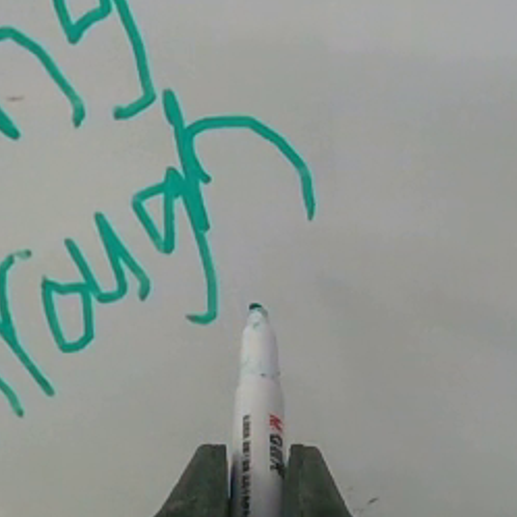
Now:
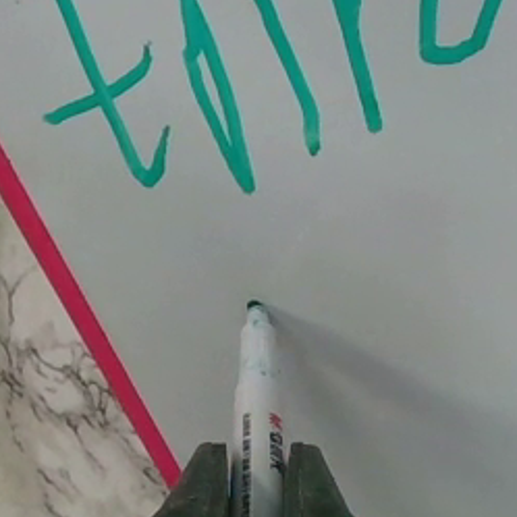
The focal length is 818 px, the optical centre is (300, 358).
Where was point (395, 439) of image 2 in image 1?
out of view
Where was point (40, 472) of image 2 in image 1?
out of view
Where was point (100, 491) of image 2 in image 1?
out of view
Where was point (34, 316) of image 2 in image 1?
out of view
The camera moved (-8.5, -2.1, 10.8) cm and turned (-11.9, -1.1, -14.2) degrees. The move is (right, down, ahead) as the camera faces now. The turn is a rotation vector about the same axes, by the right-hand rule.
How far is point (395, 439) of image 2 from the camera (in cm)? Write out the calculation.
In image 1: out of view, so can't triangulate
Depth ≈ 20.8 cm
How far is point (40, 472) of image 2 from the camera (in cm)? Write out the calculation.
In image 1: out of view, so can't triangulate
Depth ≈ 31.3 cm
